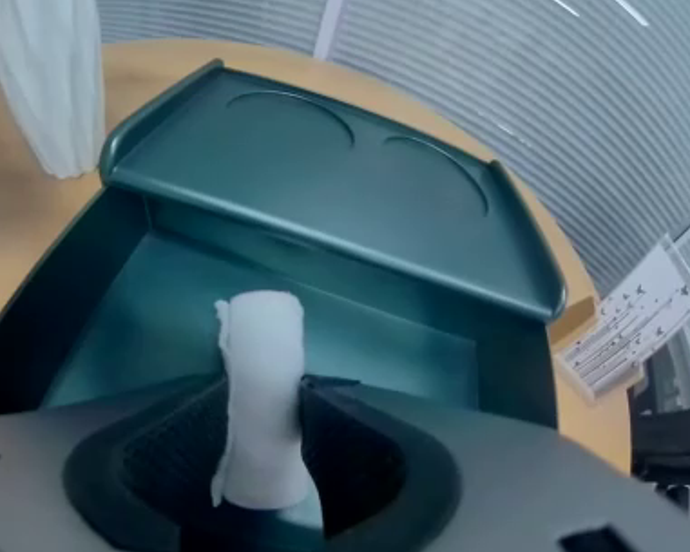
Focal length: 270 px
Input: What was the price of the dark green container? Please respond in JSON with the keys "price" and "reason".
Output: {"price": null, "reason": "The price cannot be determined from the photo."}
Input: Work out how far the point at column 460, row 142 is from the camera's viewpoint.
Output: About 0.472 m.
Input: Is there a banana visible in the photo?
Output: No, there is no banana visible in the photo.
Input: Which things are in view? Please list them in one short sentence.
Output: In view are a white roll held between gripper jaws, a dark green container, a round wooden table, a translucent white item, a white item with a printed pattern, and window blinds.
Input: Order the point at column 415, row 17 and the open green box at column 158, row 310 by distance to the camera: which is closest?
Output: The open green box at column 158, row 310.
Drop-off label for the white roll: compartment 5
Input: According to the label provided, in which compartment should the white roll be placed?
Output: The white roll should be placed in compartment 5.
